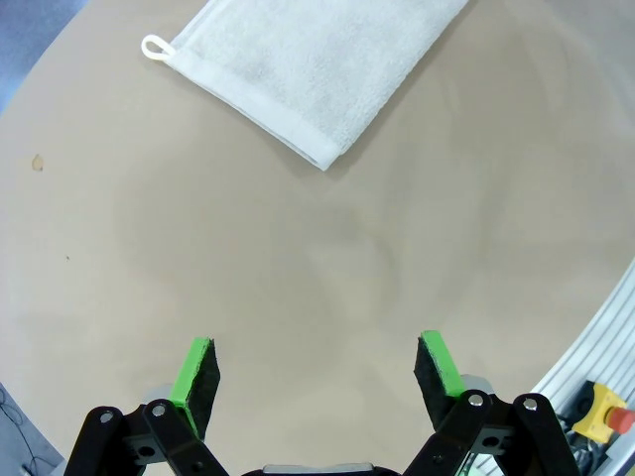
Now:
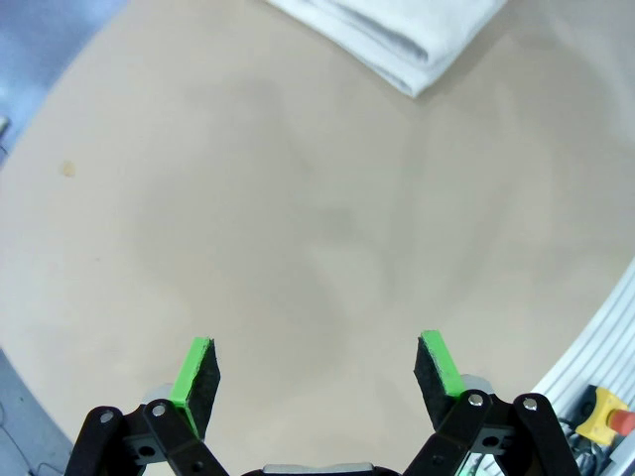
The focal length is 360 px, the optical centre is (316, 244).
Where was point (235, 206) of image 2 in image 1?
[209, 199]
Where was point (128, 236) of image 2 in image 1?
[98, 233]
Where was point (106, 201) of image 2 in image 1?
[75, 196]
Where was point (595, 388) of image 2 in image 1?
[593, 384]
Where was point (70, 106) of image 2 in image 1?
[39, 96]
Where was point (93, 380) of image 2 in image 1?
[71, 383]
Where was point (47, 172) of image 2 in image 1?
[16, 166]
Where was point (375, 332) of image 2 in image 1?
[363, 335]
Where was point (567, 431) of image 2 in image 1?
[564, 429]
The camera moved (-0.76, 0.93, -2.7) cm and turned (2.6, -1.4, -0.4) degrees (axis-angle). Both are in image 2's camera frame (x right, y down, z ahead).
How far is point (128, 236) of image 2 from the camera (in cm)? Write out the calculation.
In image 1: (98, 233)
Lens distortion: too large to triangulate
Depth by eye ~ 31.1 cm
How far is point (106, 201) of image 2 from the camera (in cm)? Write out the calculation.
In image 1: (75, 196)
Lens distortion: too large to triangulate
Depth by eye ~ 31.1 cm
